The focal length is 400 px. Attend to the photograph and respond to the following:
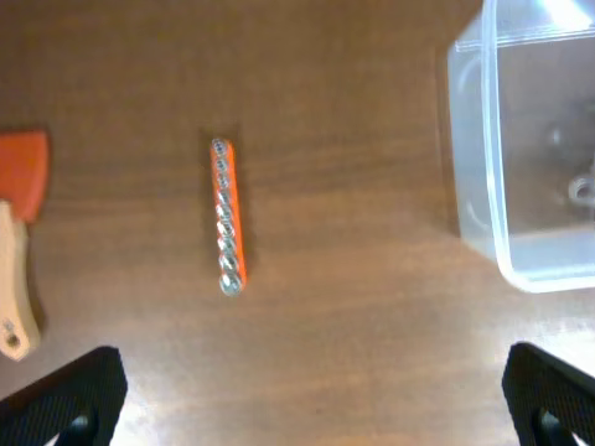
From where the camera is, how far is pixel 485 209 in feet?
0.796

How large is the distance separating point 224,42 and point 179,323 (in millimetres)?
232

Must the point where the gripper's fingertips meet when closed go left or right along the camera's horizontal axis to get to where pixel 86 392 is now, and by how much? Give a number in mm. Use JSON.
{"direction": "left", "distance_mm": 46}

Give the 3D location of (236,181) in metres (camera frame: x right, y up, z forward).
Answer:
(-0.049, 0.034, 0.329)

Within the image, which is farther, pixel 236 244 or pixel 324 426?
pixel 324 426

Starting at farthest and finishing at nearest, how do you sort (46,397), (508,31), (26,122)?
(26,122), (508,31), (46,397)

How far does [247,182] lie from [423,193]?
144 mm

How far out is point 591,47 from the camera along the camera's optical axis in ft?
1.011

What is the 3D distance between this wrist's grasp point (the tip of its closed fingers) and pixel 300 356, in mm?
262

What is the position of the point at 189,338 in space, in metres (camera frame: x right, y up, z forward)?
(-0.092, -0.098, 0.346)

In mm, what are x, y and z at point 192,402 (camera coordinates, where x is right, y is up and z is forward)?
(-90, -155, 352)

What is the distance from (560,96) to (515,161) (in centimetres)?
6.4

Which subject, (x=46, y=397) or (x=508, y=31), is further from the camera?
(x=508, y=31)

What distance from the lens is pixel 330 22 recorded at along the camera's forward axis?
314mm

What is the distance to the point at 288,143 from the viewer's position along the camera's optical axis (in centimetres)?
32.5

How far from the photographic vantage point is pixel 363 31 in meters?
0.314

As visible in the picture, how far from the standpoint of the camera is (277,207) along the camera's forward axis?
13.04 inches

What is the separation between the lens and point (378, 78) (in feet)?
1.041

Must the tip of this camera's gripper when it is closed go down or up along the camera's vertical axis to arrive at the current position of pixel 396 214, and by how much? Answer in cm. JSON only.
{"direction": "up", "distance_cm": 4.1}

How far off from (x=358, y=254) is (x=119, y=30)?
0.853 feet

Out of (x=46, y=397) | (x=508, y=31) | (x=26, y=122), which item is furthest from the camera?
(x=26, y=122)

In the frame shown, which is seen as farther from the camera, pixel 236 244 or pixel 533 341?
pixel 533 341

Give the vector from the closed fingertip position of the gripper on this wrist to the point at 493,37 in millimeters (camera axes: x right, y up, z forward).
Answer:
(106, 138, 124)

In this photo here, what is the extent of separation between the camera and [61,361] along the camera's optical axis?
1.154 ft

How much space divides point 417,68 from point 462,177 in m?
0.095

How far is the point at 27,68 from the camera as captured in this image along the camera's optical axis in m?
0.325

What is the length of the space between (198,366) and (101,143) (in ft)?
0.661
